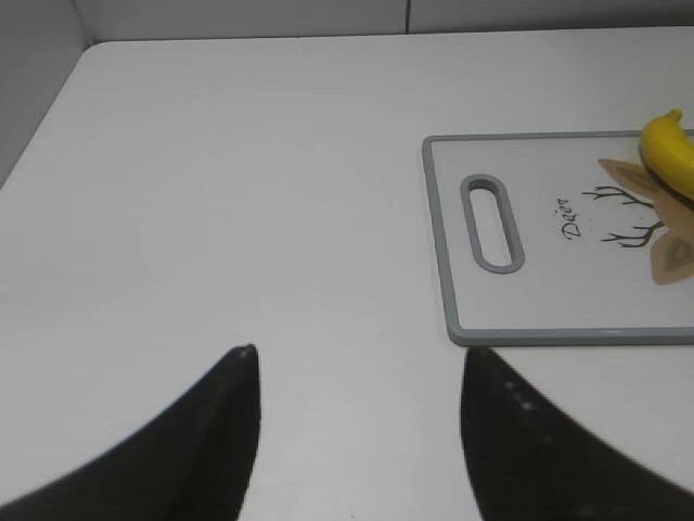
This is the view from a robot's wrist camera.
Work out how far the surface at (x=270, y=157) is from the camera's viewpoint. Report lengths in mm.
520 millimeters
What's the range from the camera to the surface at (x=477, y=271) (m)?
0.419 meters
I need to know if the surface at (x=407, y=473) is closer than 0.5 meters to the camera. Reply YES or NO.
YES
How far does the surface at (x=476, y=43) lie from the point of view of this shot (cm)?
64.0 centimeters
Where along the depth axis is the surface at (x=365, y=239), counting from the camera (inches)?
17.7 inches
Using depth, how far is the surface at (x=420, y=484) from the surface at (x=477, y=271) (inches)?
6.5 inches
